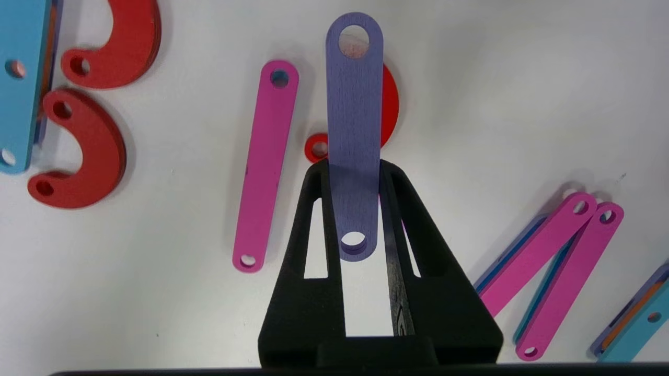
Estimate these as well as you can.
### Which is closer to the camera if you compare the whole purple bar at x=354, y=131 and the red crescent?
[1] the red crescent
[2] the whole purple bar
2

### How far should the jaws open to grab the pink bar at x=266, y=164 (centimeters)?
2.0 centimetres

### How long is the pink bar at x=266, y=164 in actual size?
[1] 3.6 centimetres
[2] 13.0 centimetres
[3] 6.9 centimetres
2

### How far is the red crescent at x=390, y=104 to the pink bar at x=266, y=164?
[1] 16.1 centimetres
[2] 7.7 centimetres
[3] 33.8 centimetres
2

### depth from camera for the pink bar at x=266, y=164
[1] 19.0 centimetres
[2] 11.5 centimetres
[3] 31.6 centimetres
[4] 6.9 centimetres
1

